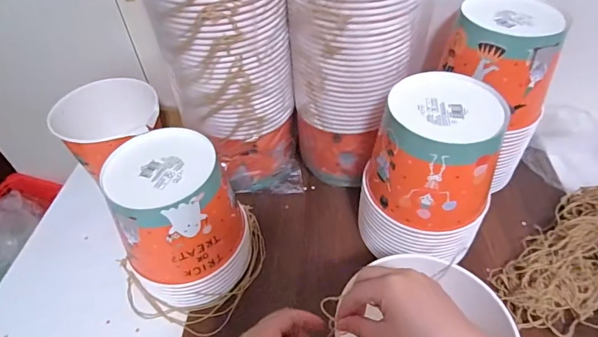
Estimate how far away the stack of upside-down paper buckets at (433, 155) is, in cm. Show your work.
Endpoints: (453, 72), (411, 253)
Actual size ≈ 24.3 cm
Size in the image = √((453 - 411)² + (253 - 72)²) = 186 px
Focal length ≈ 390 px
Distance from the camera = focal length · actual size / size in the image = 390 · 24.3 / 186 = 51.0 cm
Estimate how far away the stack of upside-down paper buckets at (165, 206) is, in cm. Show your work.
Endpoints: (147, 132), (211, 301)
Actual size ≈ 23.3 cm
Size in the image = √((211 - 147)² + (301 - 132)²) = 181 px
Distance from the camera = focal length · actual size / size in the image = 390 · 23.3 / 181 = 50.2 cm
